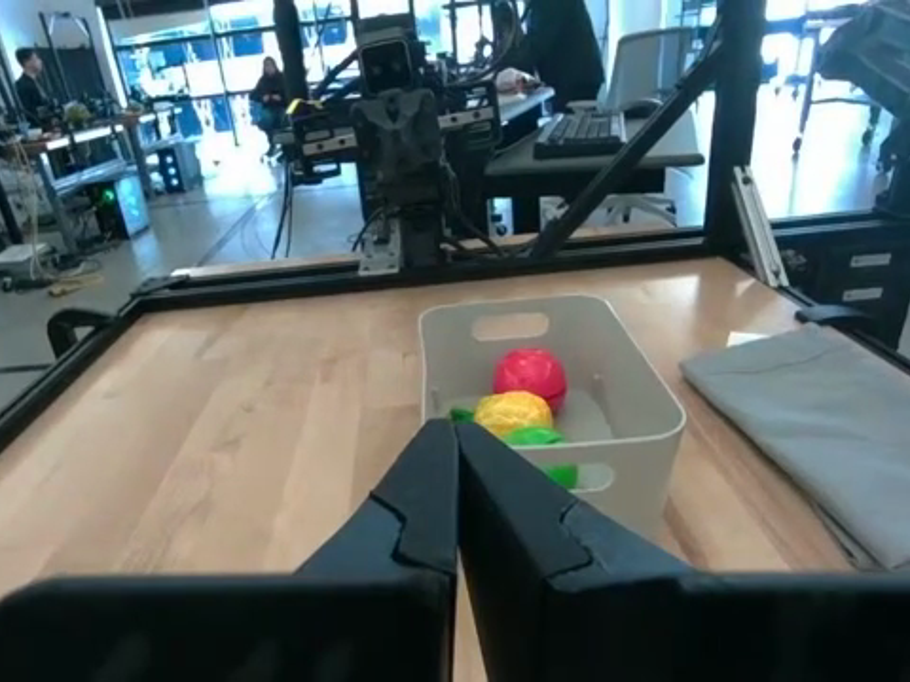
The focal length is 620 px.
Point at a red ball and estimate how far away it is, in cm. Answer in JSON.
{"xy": [529, 372], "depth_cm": 44.5}
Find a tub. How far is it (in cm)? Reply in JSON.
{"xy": [626, 389], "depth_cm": 40.8}
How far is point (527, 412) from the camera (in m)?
0.397
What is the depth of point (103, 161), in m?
4.478
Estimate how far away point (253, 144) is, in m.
5.017
